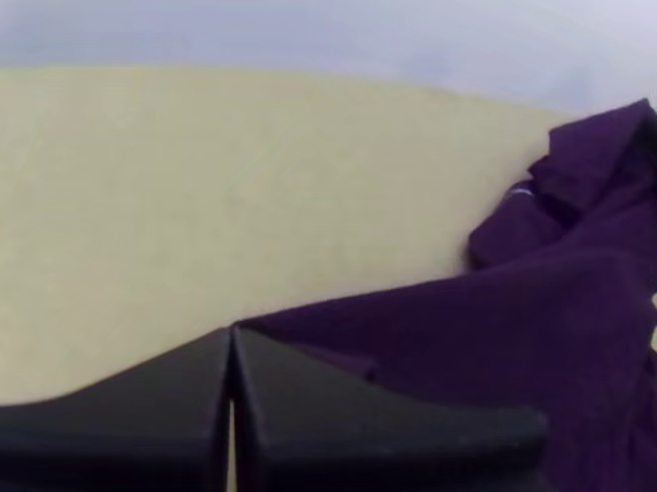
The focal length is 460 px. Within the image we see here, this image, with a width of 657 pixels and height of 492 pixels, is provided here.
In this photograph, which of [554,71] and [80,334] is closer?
[80,334]

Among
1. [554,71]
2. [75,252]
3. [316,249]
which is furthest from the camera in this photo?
[554,71]

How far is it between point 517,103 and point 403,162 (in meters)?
0.255

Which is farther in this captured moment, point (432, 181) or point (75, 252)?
point (432, 181)

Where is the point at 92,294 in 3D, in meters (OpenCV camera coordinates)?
(-0.117, 0.026, 0.210)

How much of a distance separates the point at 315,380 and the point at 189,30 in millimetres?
472

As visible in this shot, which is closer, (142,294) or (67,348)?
(67,348)

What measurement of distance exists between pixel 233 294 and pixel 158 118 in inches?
5.87

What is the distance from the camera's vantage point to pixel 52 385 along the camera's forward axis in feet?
0.578

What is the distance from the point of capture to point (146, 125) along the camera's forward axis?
29.3 centimetres

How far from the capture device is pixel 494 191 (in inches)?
14.81

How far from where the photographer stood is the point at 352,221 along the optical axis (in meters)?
0.300

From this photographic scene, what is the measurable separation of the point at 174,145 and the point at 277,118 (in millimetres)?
87

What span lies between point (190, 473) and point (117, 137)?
0.286 meters

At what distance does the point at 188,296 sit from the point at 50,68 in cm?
23.3

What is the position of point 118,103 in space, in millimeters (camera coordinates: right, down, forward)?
(-149, -104, 297)

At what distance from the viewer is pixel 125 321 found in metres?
0.208

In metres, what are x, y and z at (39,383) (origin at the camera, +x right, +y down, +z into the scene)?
(-0.128, 0.066, 0.174)

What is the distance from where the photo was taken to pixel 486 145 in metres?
0.420

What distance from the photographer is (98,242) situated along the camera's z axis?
22.8 cm

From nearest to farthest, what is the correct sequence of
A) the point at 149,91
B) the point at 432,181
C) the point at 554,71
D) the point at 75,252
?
the point at 75,252 < the point at 149,91 < the point at 432,181 < the point at 554,71

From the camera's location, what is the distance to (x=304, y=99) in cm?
36.7

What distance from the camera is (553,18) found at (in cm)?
57.2
